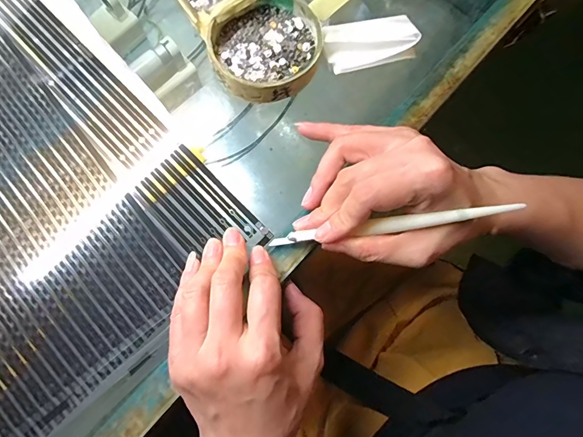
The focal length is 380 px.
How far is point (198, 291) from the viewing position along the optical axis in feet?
0.725

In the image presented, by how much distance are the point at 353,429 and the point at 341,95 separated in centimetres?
36.5

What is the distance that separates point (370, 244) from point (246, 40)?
0.593ft

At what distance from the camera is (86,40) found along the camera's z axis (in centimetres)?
27.9

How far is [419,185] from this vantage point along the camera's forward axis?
0.218 m

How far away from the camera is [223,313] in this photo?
21.2 centimetres

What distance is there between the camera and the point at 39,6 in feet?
0.924

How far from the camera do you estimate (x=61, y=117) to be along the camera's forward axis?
265 millimetres

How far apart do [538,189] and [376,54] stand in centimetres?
14.7

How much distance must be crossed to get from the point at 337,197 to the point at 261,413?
134 millimetres

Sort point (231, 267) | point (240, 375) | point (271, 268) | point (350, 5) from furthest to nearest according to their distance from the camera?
point (350, 5) > point (271, 268) > point (231, 267) > point (240, 375)

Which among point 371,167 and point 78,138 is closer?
point 371,167

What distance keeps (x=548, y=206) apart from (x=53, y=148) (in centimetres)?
34.8

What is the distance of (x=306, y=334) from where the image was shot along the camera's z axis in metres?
0.249

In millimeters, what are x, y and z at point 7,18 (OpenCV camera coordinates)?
(-225, -159, 278)

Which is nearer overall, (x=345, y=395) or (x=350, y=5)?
(x=350, y=5)

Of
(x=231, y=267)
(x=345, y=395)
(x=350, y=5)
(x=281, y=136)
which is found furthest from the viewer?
(x=281, y=136)

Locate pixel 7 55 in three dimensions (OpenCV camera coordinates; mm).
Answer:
(-220, -126, 272)

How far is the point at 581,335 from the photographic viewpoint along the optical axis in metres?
0.267

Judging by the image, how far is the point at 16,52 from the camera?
0.273 metres

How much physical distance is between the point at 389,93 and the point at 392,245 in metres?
0.286

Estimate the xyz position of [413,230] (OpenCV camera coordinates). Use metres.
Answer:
(0.074, 0.007, 0.242)

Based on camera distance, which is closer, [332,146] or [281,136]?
[332,146]
